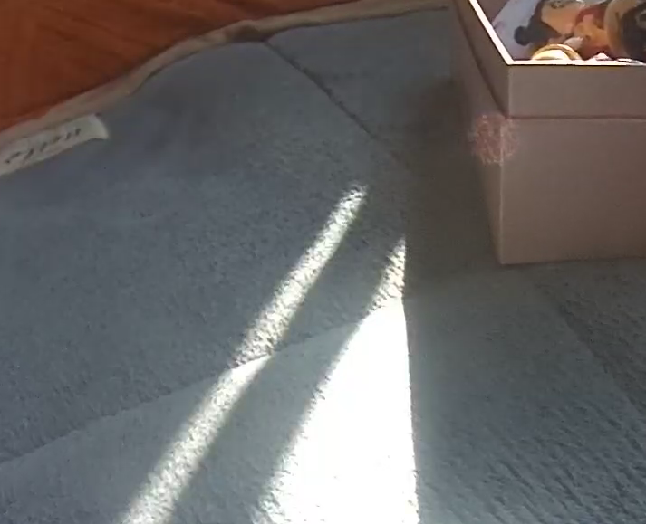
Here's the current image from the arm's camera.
From the viewpoint of this photo, the point at (387, 420) is 17.2 centimeters away.
The distance from the camera to the point at (402, 467) comes out to 15.7 centimeters.
The depth of the blue bed cover @ (87, 365) is 21.2 centimeters.
